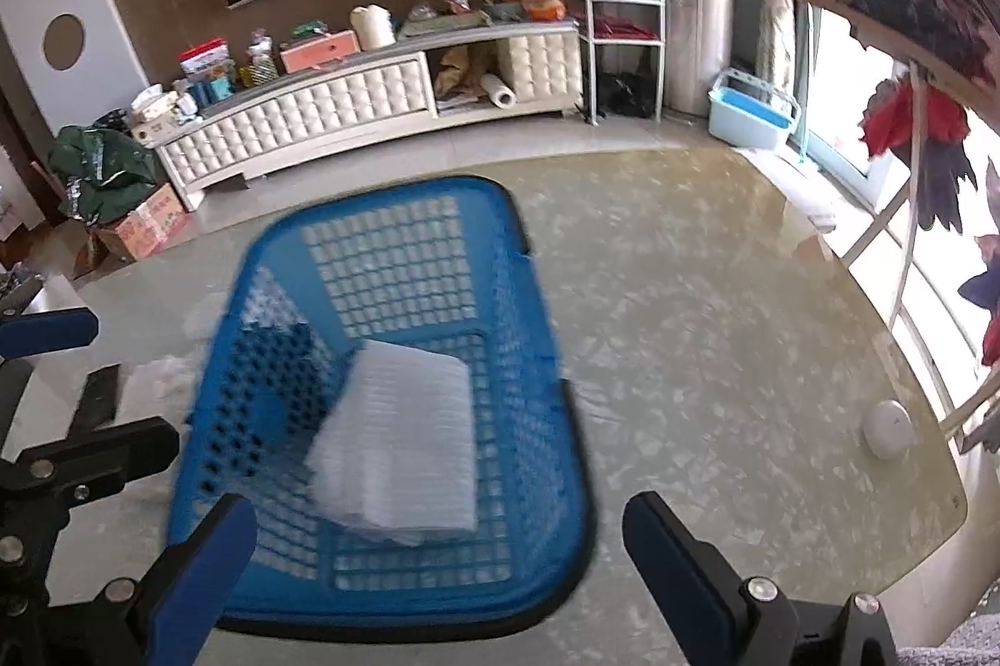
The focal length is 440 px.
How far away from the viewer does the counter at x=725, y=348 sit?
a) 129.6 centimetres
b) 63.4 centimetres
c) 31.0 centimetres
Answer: c) 31.0 centimetres
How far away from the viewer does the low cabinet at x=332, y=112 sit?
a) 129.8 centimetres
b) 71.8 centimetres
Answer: a) 129.8 centimetres
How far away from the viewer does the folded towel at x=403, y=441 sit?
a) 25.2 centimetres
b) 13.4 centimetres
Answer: a) 25.2 centimetres
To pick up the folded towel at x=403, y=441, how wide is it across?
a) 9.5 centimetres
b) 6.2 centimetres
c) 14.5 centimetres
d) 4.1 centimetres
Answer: a) 9.5 centimetres
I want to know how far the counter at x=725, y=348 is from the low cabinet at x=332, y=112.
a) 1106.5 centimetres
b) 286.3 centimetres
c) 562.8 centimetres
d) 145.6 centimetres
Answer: d) 145.6 centimetres
